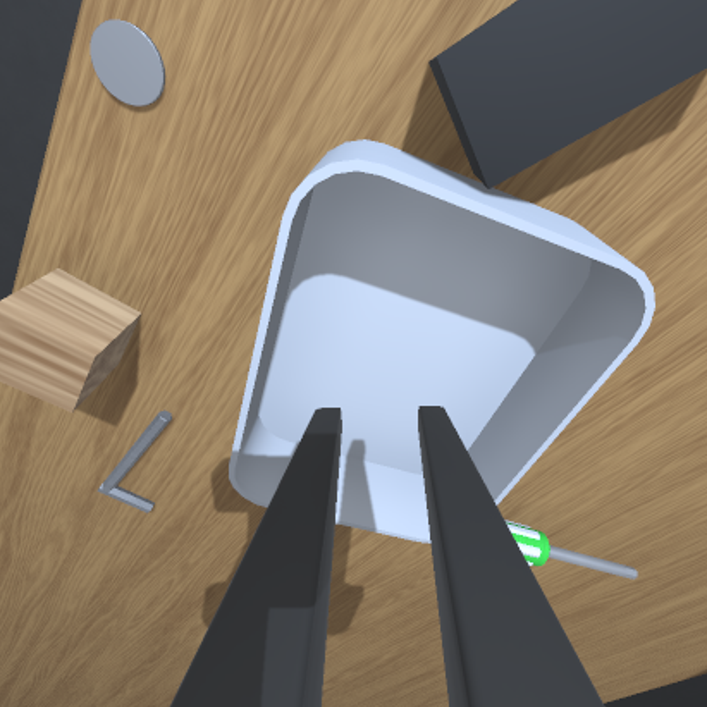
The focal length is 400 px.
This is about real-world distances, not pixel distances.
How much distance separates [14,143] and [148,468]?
1166 mm

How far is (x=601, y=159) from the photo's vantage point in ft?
0.459

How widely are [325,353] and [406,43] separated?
120mm

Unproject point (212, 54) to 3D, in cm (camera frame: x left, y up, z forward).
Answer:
(4.5, 9.6, 13.4)

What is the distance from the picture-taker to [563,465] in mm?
227

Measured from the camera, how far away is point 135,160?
0.154 meters

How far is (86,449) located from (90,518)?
0.241 ft

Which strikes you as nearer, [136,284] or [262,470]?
[136,284]

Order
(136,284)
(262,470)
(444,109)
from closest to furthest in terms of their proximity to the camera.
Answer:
(444,109) < (136,284) < (262,470)

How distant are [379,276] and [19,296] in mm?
137

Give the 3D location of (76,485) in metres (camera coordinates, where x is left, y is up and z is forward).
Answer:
(0.175, -0.085, 0.265)

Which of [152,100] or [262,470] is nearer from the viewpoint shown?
[152,100]

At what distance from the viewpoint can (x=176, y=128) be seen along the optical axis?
146 mm

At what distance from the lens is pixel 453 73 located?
0.109m

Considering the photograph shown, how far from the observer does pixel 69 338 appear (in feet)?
0.524

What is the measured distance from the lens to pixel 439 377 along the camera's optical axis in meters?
0.194

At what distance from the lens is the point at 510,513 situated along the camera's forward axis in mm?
255
